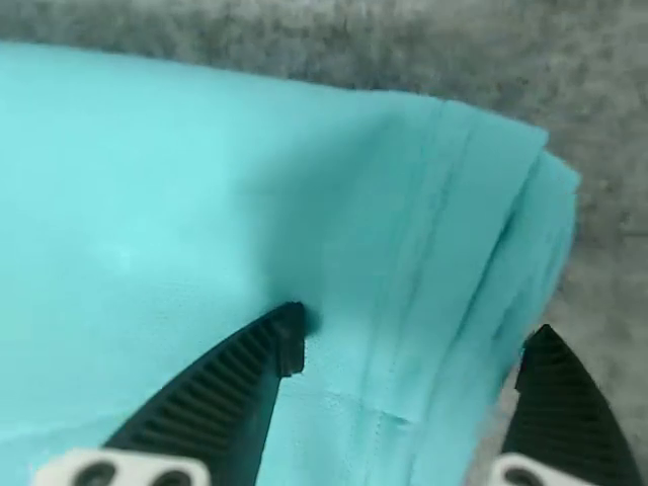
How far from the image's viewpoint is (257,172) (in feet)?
0.37

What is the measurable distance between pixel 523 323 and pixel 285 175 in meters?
0.07

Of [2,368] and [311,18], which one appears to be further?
[2,368]

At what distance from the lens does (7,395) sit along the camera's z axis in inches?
5.48

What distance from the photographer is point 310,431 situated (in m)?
0.14

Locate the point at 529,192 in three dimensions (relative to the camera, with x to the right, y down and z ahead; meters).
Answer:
(0.044, -0.012, 0.104)

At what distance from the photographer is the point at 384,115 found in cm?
10.2

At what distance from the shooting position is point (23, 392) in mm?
139

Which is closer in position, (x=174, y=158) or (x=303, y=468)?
(x=174, y=158)

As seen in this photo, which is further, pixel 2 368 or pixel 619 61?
pixel 2 368

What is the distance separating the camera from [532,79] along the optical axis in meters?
0.10

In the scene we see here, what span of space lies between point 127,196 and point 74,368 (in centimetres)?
5.9

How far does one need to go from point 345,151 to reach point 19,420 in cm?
13.2

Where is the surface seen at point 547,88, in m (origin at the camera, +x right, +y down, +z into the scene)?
(0.048, -0.035, 0.104)

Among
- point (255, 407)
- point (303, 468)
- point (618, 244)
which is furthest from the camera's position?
point (303, 468)

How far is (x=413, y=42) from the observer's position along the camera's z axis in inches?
3.99

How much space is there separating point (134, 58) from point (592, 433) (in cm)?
12.0

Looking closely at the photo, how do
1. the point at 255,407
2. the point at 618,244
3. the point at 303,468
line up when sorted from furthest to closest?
the point at 303,468
the point at 618,244
the point at 255,407

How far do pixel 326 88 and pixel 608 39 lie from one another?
0.205 feet

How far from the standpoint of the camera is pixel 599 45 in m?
0.10

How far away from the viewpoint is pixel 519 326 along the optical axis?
11.7 centimetres

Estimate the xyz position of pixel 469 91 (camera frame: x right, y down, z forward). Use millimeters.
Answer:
(31, -35, 105)
